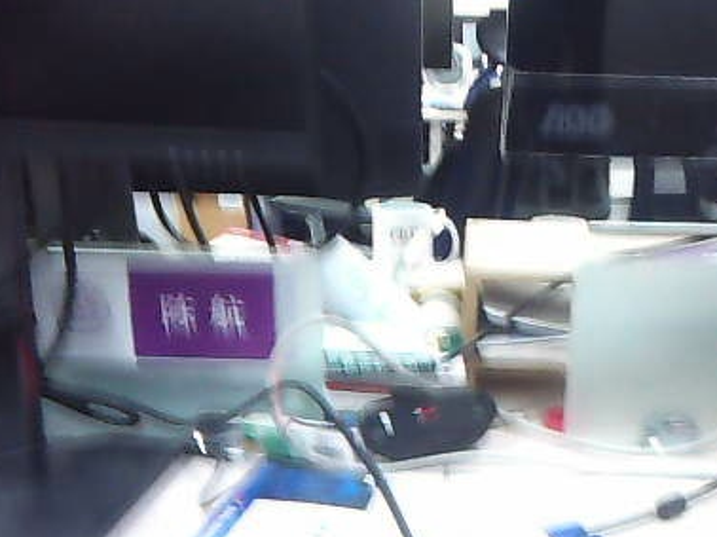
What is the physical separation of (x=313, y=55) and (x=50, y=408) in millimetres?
374

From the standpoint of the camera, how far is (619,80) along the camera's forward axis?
2.640 feet

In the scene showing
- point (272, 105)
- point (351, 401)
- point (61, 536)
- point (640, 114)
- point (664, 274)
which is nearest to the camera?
point (272, 105)

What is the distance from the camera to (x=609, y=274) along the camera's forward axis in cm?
66.5

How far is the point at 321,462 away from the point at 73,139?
0.29 meters

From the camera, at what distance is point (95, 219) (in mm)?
693

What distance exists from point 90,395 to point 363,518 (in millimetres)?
263

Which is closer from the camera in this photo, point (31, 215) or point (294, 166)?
point (294, 166)

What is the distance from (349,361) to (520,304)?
159mm

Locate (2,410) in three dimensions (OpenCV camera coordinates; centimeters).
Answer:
(-25.4, 10.3, 65.4)

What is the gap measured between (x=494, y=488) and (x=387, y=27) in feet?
1.30

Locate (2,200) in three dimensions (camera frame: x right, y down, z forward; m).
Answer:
(-0.233, -0.044, 0.606)

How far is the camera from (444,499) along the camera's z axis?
63.0 centimetres

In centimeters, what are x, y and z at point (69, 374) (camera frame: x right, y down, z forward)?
(-22.6, 8.4, 70.8)

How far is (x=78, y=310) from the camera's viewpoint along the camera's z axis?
0.69m

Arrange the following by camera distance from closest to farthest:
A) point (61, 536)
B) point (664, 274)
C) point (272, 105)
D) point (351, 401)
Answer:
point (272, 105), point (61, 536), point (664, 274), point (351, 401)

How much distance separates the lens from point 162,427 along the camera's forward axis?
715 mm

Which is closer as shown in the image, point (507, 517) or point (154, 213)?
point (507, 517)

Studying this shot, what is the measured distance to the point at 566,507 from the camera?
2.007 ft

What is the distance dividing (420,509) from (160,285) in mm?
261

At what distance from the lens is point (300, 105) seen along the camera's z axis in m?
0.50

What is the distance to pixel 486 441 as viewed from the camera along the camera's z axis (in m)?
0.72

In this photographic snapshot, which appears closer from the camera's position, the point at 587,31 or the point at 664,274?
the point at 664,274
